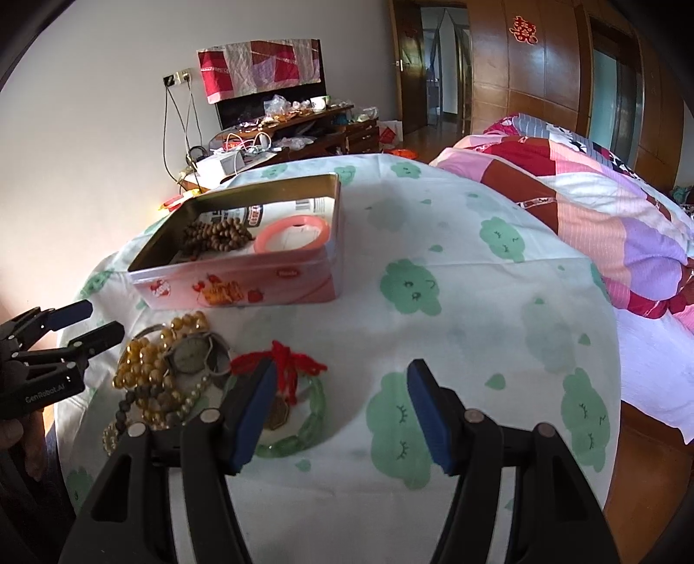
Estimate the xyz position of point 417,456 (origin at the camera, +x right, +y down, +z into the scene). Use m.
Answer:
(0.041, 0.083, 0.115)

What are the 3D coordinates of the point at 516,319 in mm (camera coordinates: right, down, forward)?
(128, 17, 160)

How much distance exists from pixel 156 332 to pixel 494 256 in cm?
30.7

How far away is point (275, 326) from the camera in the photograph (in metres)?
0.19

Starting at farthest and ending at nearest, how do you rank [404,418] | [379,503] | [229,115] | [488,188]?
[229,115] > [488,188] > [404,418] > [379,503]

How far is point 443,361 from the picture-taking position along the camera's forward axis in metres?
0.15

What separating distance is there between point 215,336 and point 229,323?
30mm

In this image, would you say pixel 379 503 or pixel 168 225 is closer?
pixel 379 503

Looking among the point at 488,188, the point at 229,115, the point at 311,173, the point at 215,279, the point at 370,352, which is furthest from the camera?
the point at 229,115

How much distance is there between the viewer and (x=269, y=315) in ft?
0.65

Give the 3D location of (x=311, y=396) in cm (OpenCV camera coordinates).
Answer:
(-1.5, 5.6, 13.9)

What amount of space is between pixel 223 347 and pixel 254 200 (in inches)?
7.98

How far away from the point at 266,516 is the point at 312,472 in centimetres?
3.7

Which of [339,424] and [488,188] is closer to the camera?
[339,424]

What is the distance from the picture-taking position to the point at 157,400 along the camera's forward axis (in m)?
0.14

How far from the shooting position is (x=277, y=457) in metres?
0.12

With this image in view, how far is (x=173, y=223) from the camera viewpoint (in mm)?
262

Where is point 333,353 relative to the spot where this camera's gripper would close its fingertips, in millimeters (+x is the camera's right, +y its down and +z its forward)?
(-4, 0, 39)

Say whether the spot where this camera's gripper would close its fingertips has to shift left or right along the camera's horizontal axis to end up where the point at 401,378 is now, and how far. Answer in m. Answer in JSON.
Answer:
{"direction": "right", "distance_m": 0.036}

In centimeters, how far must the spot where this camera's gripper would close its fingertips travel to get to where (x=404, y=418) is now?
4.7

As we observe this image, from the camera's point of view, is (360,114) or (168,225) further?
(360,114)

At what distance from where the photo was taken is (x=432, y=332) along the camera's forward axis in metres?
0.17

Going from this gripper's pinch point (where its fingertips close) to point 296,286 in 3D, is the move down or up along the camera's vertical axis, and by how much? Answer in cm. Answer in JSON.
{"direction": "up", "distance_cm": 4.3}

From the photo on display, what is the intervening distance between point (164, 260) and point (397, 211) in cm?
26.7

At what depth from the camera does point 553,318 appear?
0.15m

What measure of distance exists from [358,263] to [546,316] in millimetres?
163

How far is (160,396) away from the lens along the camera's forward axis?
13.8 centimetres
